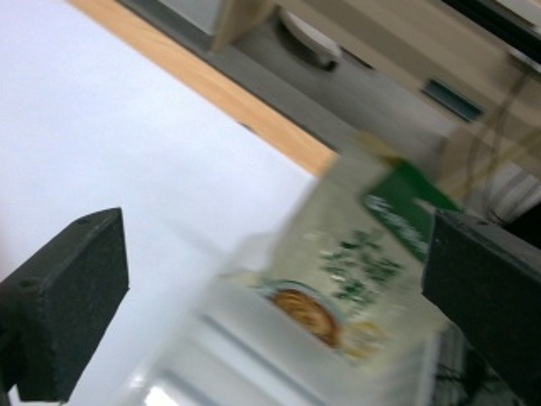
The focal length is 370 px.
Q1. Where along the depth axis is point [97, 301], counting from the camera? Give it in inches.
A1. 3.1 inches

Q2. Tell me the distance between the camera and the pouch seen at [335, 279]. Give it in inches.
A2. 10.3 inches

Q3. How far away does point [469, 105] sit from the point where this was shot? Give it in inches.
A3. 50.6 inches

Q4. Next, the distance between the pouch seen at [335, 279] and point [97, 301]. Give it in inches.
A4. 8.0 inches

